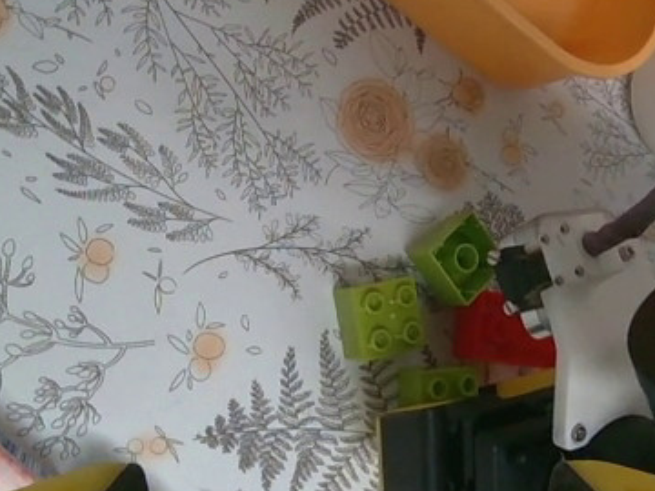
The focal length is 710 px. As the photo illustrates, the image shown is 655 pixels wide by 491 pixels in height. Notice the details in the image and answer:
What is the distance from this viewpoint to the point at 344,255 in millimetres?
322

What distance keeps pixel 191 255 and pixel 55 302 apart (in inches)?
2.19

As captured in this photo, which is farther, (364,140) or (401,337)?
(364,140)

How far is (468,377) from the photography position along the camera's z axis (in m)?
0.316

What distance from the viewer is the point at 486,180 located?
1.176 ft

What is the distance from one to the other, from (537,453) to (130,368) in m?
0.155

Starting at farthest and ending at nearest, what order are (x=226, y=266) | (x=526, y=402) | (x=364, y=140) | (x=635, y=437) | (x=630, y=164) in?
(x=630, y=164) > (x=364, y=140) > (x=226, y=266) > (x=526, y=402) > (x=635, y=437)

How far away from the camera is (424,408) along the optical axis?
25.6 cm

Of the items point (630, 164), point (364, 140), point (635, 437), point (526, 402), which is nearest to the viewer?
point (635, 437)

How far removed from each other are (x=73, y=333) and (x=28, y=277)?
1.07 inches

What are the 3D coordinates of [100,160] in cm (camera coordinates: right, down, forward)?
(-9.0, -3.4, 28.1)

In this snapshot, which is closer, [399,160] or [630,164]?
[399,160]

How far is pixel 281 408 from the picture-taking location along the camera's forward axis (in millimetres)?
303

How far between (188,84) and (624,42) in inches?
8.09

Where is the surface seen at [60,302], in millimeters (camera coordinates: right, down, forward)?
(-101, 22, 270)

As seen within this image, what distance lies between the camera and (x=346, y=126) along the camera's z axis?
327 mm

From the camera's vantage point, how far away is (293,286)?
0.310 metres

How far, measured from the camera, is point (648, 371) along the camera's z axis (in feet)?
0.494

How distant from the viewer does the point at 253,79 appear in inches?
12.20

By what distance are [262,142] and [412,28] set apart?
0.330 feet

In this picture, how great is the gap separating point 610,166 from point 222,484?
268 mm

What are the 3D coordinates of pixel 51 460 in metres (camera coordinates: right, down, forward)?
(-0.103, 0.080, 0.265)

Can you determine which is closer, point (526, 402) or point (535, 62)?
point (526, 402)
